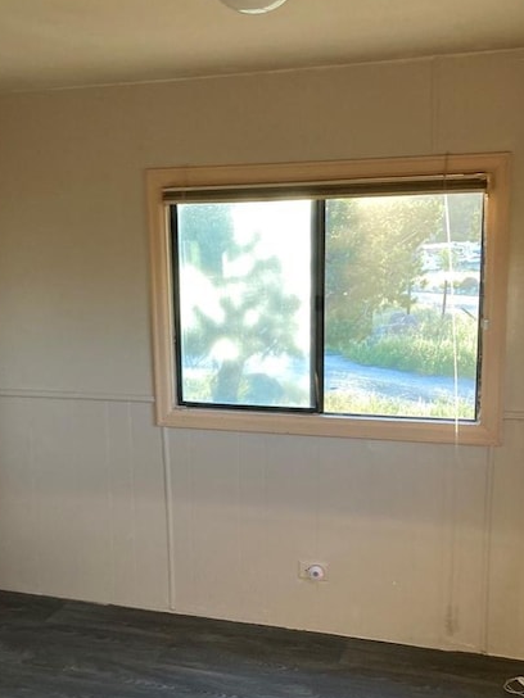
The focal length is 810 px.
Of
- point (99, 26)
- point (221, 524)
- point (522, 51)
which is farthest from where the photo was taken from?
point (221, 524)

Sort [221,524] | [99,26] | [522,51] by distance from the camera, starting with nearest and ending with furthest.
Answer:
[99,26] → [522,51] → [221,524]

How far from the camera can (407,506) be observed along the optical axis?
10.7 ft

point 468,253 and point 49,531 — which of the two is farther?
point 49,531

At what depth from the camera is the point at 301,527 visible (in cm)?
339

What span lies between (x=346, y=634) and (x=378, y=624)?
149mm

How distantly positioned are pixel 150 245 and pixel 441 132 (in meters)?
1.22

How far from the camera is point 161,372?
11.4ft

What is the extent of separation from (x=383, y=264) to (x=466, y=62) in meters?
0.76

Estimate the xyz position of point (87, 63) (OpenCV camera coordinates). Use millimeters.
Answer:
(-630, -1027, 2953)

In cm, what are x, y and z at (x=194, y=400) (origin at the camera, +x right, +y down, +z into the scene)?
(-30, 23, 352)

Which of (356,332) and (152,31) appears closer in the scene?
(152,31)

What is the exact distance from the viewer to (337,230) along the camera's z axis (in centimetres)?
323

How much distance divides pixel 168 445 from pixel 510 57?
78.8 inches

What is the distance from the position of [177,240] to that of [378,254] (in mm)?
841

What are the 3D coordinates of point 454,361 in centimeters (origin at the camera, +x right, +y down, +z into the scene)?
(74, 5, 317)

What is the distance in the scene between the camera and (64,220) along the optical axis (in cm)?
351

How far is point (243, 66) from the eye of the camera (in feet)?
10.2

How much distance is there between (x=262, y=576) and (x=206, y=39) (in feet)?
7.08

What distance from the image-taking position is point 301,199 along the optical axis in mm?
3214

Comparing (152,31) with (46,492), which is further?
(46,492)

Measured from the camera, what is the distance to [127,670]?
3.11 m

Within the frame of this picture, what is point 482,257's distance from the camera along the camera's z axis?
309 centimetres
